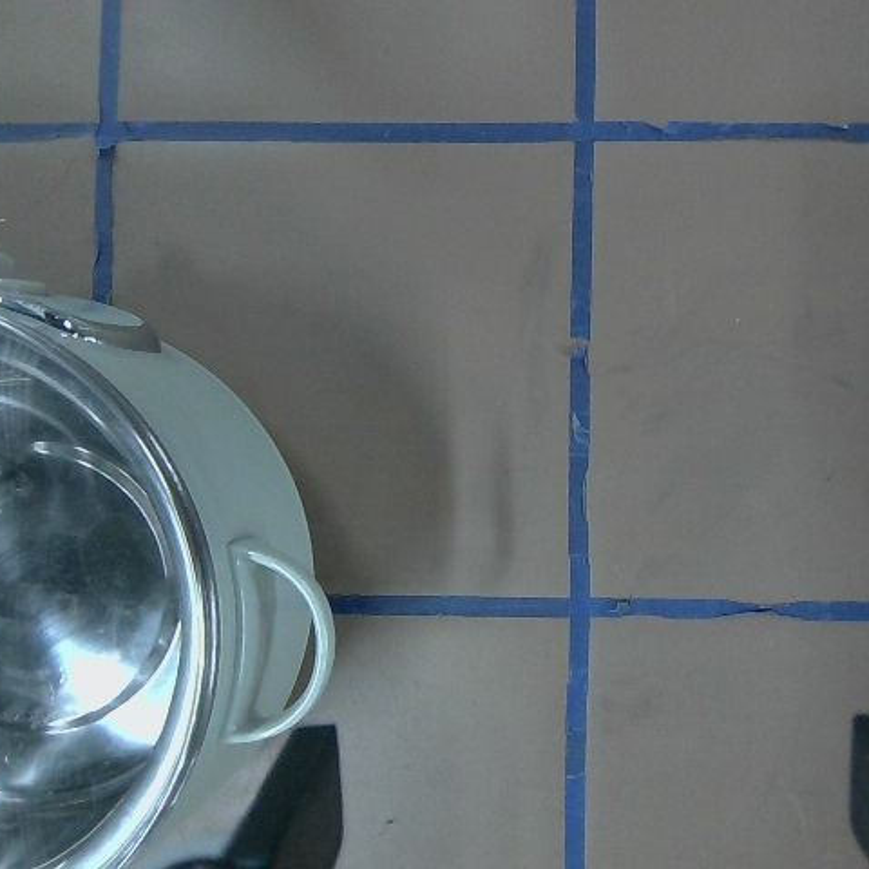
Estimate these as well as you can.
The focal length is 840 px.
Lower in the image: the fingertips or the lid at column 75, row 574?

The fingertips

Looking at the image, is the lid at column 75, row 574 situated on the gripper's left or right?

Left

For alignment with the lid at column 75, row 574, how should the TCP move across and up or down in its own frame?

21.9 cm left, then 3.1 cm down

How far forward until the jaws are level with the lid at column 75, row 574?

22.1 cm

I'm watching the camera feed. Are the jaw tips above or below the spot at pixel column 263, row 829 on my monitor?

Above

